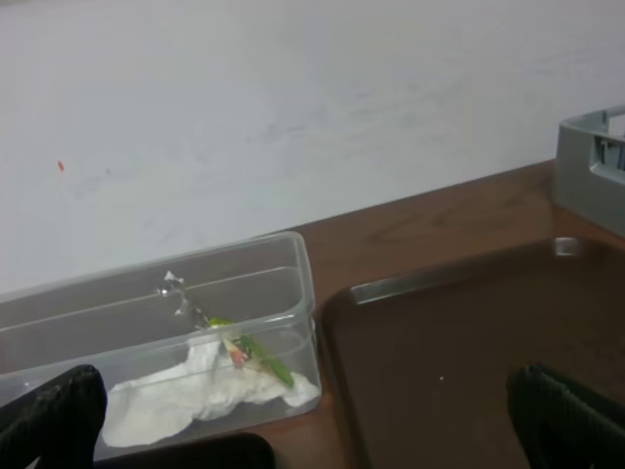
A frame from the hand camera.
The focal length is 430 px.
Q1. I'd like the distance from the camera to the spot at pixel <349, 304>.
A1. 43.6 centimetres

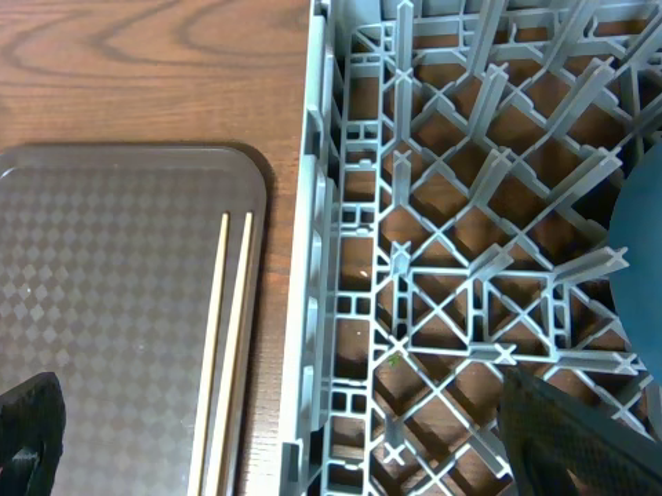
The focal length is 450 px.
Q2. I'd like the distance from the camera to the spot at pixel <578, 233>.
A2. 32.2 centimetres

